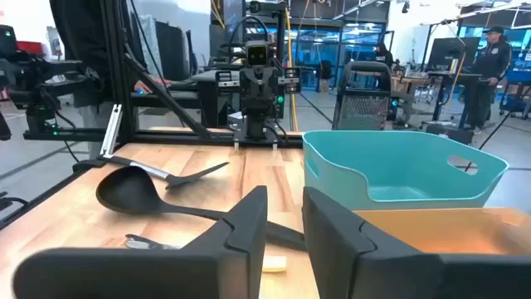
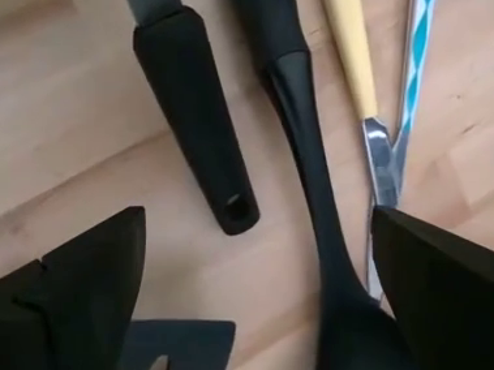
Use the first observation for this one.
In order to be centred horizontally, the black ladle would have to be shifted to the right.
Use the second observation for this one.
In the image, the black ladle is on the right.
